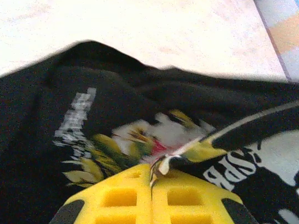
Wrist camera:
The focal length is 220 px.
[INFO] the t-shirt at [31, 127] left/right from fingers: left 9.3 centimeters
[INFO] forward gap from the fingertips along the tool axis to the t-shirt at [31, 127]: 7.4 centimeters
